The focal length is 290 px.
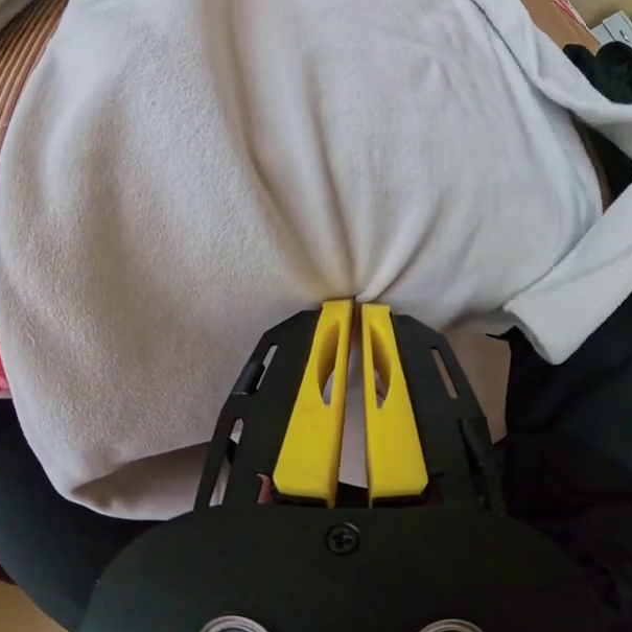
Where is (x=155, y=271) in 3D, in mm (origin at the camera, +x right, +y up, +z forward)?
(-59, 16, 99)

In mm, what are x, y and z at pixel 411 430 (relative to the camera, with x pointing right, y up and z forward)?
(25, -31, 72)

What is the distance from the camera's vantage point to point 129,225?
0.300ft

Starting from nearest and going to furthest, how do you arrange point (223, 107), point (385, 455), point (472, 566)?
1. point (472, 566)
2. point (385, 455)
3. point (223, 107)

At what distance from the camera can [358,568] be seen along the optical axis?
4.2cm

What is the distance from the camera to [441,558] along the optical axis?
0.04 metres

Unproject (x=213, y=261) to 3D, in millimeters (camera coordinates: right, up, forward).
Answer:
(-38, 20, 106)

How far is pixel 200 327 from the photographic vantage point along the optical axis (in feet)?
0.36

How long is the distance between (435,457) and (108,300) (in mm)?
111

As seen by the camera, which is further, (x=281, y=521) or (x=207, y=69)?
(x=207, y=69)

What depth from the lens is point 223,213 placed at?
10.2 cm

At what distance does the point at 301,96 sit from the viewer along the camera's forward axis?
10.7 centimetres

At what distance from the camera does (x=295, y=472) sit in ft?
0.22

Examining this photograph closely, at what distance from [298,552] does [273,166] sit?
4.87 inches

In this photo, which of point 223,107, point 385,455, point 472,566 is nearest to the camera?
point 472,566

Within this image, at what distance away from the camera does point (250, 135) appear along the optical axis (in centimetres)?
10.4

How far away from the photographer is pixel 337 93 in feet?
0.38

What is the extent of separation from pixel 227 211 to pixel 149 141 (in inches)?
1.56

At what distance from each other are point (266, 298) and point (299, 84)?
3.75 inches

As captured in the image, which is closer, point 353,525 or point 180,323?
point 353,525

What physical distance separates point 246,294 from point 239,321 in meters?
0.01

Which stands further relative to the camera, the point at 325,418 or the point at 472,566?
the point at 325,418
